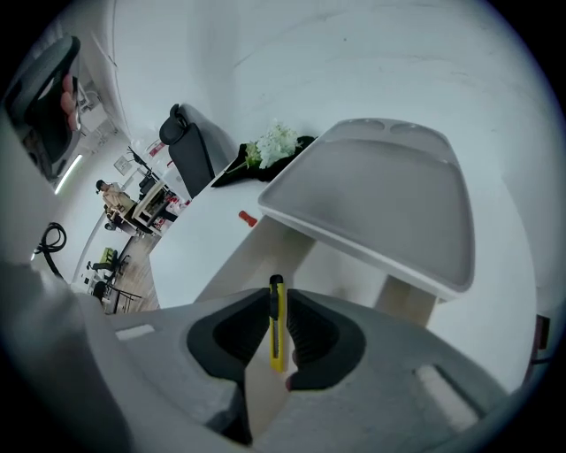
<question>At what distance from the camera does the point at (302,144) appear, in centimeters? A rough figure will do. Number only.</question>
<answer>32</answer>
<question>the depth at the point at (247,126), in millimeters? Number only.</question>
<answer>436</answer>
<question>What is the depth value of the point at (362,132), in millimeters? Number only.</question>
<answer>169</answer>
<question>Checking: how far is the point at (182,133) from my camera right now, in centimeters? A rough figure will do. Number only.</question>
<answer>55</answer>
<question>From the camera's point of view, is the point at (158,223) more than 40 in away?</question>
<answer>yes</answer>
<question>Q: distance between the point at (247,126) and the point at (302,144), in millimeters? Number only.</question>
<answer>275</answer>
